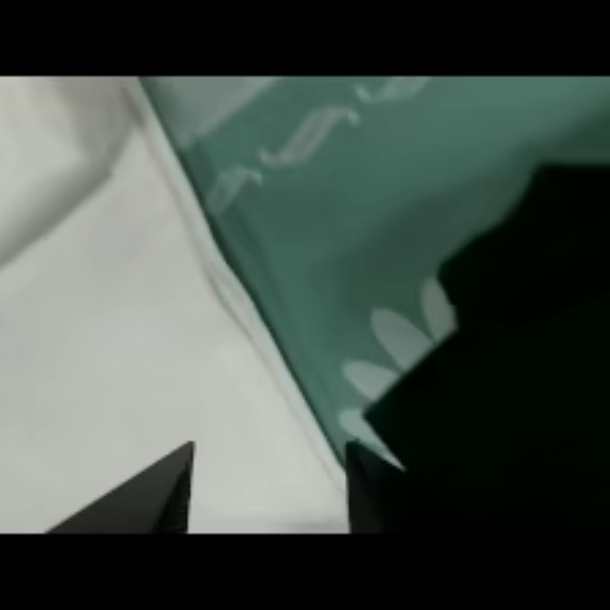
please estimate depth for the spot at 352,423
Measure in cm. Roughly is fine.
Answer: about 23 cm
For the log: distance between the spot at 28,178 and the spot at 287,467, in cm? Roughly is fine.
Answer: about 16 cm
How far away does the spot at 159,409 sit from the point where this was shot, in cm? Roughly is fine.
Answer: about 29 cm
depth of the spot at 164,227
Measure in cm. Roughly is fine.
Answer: about 23 cm
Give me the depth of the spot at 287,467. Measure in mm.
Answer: about 255 mm
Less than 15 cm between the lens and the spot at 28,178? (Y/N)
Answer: N
